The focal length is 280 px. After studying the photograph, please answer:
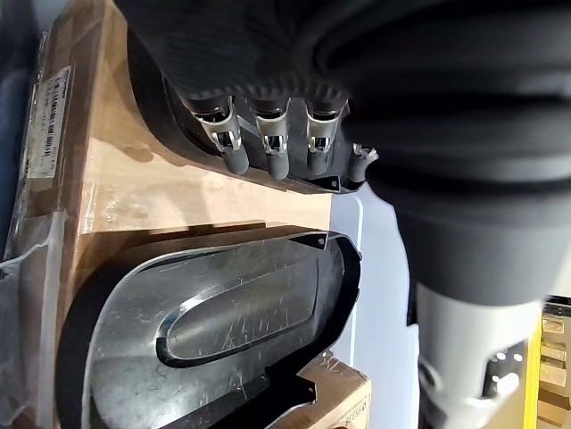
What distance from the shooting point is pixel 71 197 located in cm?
16.2

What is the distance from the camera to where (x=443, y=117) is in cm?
4.6

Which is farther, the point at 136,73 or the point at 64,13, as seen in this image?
the point at 64,13

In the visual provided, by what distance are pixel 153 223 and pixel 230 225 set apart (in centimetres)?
6.5

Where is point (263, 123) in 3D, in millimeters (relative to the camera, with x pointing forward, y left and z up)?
(144, 14, 55)

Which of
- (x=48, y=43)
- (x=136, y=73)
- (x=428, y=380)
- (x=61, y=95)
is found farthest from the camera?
(x=48, y=43)

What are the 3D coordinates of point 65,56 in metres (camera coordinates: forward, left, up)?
(0.192, 0.157, 0.121)

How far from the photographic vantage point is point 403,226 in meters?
0.064

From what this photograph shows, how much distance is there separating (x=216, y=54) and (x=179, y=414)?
218mm

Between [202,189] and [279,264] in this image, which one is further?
[279,264]

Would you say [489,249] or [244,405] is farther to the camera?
[244,405]

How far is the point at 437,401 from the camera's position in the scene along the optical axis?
74 mm

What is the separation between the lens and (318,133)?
15.0 centimetres

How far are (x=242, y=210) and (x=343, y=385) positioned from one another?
244mm

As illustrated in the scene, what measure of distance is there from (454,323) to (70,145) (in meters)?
0.216

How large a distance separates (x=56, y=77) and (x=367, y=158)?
22.6 centimetres

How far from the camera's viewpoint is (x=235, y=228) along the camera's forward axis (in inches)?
9.58

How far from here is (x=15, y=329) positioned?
0.593 feet

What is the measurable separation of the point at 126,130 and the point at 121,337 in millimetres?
125

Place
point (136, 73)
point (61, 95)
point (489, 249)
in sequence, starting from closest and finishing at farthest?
point (489, 249) → point (136, 73) → point (61, 95)

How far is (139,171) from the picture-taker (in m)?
0.179

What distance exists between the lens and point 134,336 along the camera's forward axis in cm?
17.1

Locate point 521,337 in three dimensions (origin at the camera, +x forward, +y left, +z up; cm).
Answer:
(6.0, -4.9, -2.3)
